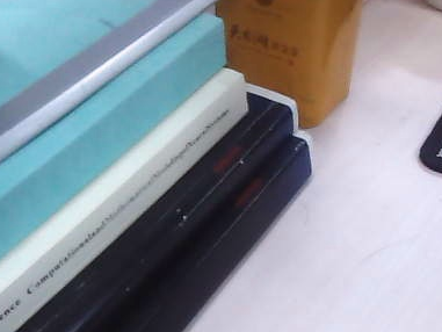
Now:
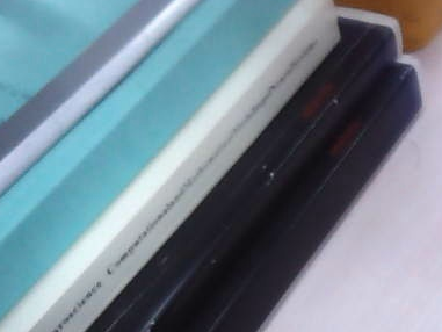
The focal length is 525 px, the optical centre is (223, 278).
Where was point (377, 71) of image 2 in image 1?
[277, 141]
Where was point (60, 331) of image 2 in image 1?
out of view
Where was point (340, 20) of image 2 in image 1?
[249, 95]
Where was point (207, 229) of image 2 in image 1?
[124, 260]
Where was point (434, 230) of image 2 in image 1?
[317, 277]
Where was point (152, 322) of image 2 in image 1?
out of view
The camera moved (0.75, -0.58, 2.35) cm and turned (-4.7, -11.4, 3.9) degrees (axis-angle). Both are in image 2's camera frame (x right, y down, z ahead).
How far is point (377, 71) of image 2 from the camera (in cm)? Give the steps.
In image 1: (277, 141)
Lens distortion: small
Without the rotation = (277, 141) rotated by (4.7, 11.4, -3.9) degrees = (377, 80)
Disparity in y = 80 − 71 = 9 px, too small to triangulate
Depth ≈ 23.5 cm
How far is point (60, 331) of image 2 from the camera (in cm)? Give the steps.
In image 1: out of view, so can't triangulate
Depth ≈ 17.5 cm
